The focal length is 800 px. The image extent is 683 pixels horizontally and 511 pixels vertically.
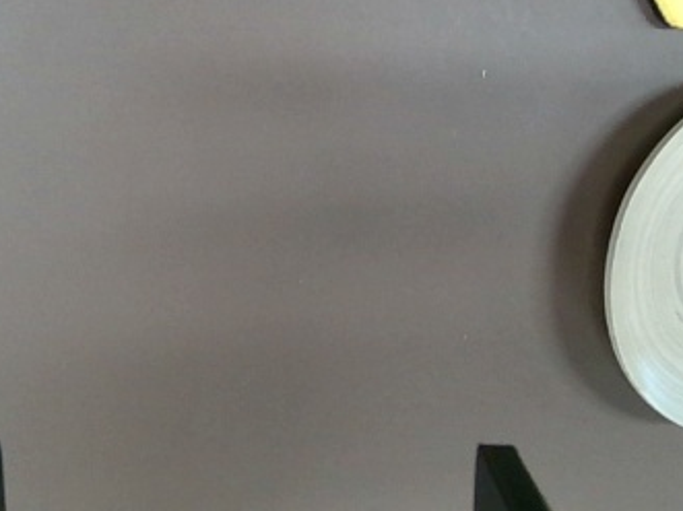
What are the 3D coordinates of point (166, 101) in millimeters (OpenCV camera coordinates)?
(-119, -104, 528)

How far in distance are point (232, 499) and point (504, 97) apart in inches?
14.57

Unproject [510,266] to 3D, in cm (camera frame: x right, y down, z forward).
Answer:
(13.3, 0.8, 64.7)

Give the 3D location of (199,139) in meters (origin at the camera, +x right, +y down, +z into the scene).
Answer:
(-0.098, -0.080, 0.541)

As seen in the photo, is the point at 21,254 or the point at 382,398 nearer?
the point at 21,254

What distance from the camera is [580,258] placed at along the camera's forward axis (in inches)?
26.19

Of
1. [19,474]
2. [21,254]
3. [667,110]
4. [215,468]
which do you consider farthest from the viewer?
[667,110]

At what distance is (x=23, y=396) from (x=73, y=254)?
107 millimetres

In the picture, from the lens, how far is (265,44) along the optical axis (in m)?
0.539

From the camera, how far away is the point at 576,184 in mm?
647

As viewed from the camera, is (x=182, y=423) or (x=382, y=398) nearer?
(x=182, y=423)

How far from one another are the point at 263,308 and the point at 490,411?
217mm

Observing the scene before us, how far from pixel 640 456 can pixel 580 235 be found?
0.220 metres

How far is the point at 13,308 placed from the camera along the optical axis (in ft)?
1.747

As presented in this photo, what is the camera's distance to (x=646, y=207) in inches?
24.95

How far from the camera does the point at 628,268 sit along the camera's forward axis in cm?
64.4

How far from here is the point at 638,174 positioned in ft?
2.026

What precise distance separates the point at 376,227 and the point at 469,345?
13.0cm

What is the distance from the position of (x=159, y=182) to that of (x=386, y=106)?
0.172 meters

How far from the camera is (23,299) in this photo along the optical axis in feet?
1.749

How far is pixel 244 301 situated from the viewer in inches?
22.98

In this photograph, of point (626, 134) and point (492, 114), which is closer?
point (492, 114)

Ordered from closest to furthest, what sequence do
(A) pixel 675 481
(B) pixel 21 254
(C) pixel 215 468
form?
1. (B) pixel 21 254
2. (C) pixel 215 468
3. (A) pixel 675 481
